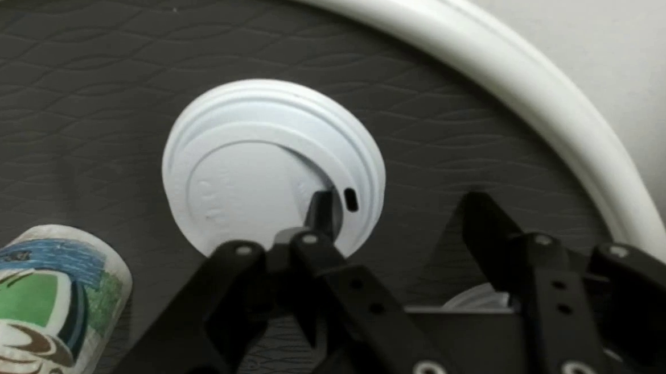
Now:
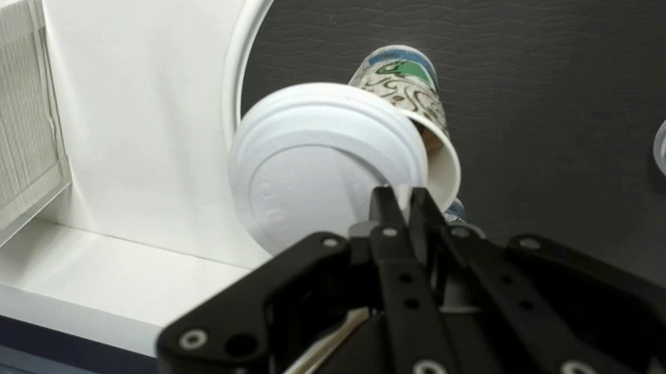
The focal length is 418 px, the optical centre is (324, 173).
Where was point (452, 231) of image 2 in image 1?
on the gripper
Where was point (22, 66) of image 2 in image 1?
out of view
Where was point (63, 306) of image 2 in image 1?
out of view
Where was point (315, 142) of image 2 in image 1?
moved
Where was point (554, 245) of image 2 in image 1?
on the gripper
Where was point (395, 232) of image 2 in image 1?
on the gripper
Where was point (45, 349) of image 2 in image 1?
out of view
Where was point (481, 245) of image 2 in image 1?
on the gripper
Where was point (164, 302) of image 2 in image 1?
out of view
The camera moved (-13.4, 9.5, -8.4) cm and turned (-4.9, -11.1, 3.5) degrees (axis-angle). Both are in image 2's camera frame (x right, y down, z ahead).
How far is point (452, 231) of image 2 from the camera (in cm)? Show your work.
In image 1: it moves with the camera, so can't triangulate
Estimated depth ≈ 12.9 cm
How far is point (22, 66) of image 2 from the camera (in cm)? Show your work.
In image 1: out of view, so can't triangulate
Estimated depth ≈ 38.8 cm
